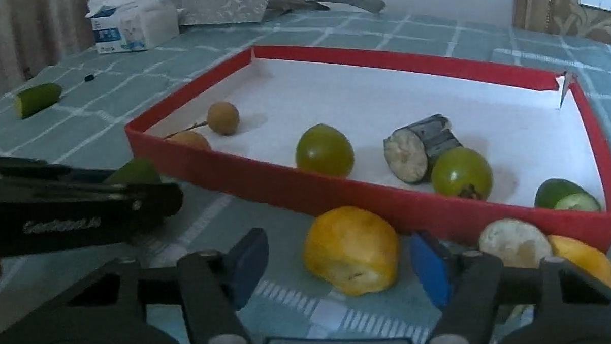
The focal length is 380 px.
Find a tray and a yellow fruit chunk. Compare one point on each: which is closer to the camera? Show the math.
Tray: pixel (537, 129), depth ≈ 27.1 cm
Yellow fruit chunk: pixel (350, 246), depth ≈ 15.4 cm
Depths: 15.4 < 27.1
Closer to the camera: yellow fruit chunk
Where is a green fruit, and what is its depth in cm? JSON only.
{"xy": [460, 173], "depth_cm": 19.2}
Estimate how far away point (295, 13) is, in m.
0.663
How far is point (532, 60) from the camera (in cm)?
43.4
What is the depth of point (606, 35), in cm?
58.4
